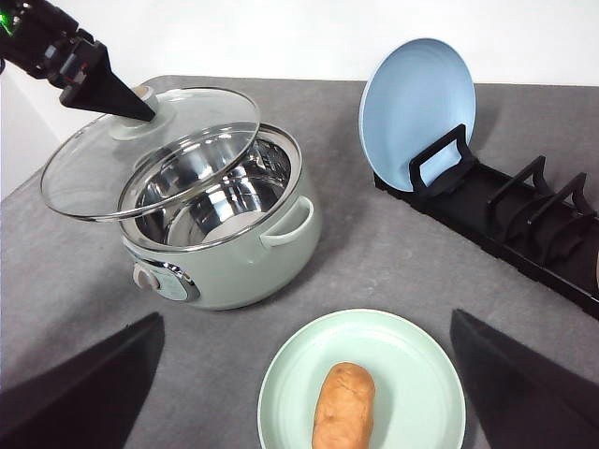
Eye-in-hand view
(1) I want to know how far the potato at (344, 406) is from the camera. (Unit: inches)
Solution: 15.0 in or so.
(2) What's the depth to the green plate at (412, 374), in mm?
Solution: Maybe 434 mm.
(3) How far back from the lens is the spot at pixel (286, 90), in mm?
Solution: The spot at pixel (286, 90) sits about 916 mm away.
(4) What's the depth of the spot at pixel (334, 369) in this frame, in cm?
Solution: 41.8 cm from the camera.
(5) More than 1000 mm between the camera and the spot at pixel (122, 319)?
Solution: Nope.
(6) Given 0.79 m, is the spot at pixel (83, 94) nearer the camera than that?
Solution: Yep.
